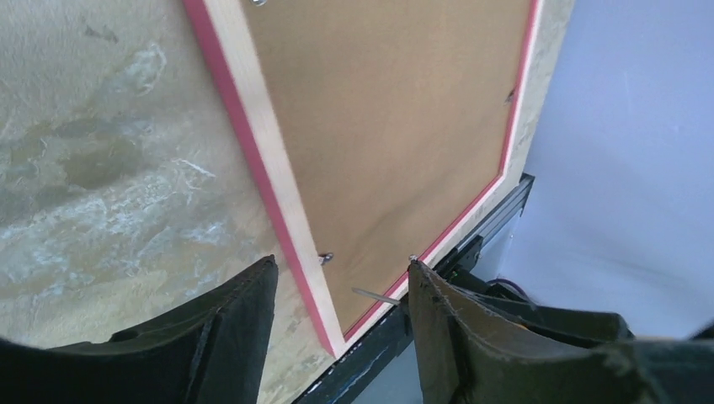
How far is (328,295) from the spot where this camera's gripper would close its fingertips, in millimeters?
154

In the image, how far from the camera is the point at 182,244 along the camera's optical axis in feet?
0.618

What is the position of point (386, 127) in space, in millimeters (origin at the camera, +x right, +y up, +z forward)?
(17, 55, 257)

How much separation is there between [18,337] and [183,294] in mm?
69

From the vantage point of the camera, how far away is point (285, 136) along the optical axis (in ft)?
0.636

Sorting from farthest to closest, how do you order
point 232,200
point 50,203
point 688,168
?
1. point 688,168
2. point 232,200
3. point 50,203

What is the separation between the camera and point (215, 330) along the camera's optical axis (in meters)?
0.082

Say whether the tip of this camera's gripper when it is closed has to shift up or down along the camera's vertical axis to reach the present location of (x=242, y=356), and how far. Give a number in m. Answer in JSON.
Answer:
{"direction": "down", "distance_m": 0.018}

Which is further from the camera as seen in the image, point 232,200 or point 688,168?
point 688,168

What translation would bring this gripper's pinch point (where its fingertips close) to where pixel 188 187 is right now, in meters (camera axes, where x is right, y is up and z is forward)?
(-0.078, 0.033, 0.028)

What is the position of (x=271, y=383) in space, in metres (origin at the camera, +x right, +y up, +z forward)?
(-0.079, -0.154, 0.311)

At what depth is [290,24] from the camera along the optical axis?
167 mm

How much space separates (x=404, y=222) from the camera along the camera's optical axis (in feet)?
1.134

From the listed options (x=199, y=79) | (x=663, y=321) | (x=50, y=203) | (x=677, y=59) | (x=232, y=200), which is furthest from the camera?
(x=663, y=321)

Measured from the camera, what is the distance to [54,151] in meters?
0.131

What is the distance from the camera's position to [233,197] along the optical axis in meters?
0.200

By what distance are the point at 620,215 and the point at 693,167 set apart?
0.410 ft

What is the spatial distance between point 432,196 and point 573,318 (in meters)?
0.176

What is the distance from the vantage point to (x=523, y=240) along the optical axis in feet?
2.549

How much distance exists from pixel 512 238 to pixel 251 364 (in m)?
0.775

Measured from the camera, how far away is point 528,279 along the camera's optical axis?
2.669 feet

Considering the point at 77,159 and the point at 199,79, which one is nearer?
the point at 77,159

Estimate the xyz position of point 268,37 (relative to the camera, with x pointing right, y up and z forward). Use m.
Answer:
(-0.042, 0.075, 0.162)

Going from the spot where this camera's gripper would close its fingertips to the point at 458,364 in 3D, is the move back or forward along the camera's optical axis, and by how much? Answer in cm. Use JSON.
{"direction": "back", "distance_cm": 7.5}

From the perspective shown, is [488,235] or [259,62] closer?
[259,62]

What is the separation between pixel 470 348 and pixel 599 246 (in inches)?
28.58

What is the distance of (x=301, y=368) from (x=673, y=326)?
66.7 cm
